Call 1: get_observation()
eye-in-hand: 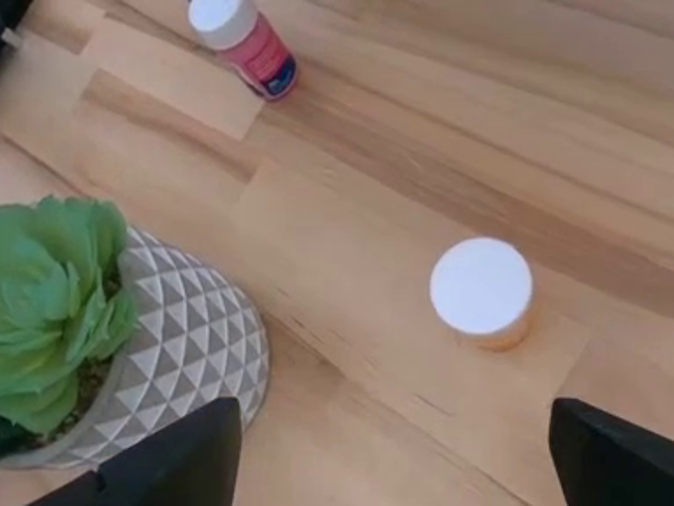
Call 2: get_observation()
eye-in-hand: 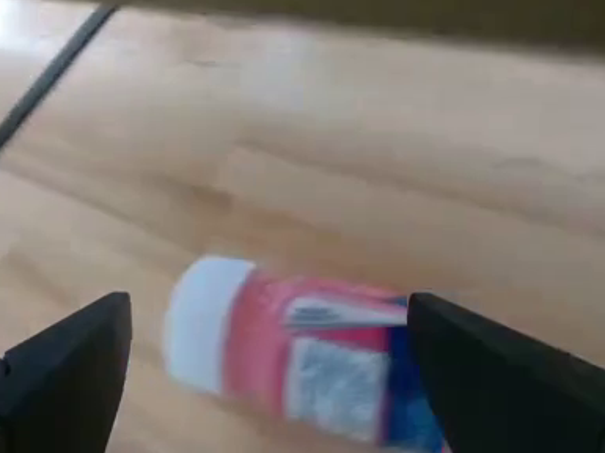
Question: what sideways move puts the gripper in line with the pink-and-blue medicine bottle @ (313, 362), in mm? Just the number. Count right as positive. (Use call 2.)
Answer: 10

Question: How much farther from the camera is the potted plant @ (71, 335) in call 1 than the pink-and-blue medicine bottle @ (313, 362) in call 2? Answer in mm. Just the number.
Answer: 112

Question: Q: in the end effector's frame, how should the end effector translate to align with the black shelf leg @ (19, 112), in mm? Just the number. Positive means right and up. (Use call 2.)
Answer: [-115, 18]

